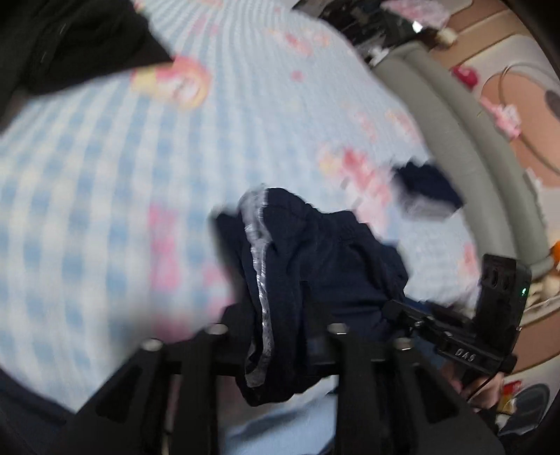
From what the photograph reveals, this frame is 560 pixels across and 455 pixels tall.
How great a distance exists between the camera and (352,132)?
0.43 meters

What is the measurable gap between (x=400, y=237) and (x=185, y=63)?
44.3 cm

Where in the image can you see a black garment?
(70, 42)

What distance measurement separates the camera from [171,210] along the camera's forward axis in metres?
0.14

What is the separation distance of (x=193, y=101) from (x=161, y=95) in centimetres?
3.7

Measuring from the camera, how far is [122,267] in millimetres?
108

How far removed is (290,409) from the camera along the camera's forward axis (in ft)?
0.47

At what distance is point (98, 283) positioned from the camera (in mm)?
94

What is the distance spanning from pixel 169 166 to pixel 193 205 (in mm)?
40

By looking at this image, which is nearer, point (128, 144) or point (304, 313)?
point (304, 313)

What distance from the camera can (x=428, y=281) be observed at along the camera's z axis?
1.143 ft

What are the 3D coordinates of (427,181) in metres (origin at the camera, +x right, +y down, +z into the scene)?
(0.341, -0.116, 0.390)

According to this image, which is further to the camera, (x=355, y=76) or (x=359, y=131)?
(x=355, y=76)

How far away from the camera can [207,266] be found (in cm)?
14.6

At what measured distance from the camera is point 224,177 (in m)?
0.18

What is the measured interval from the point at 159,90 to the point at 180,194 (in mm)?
138

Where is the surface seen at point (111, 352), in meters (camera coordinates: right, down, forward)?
(-0.097, 0.070, 0.085)

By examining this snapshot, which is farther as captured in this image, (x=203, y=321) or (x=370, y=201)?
(x=370, y=201)
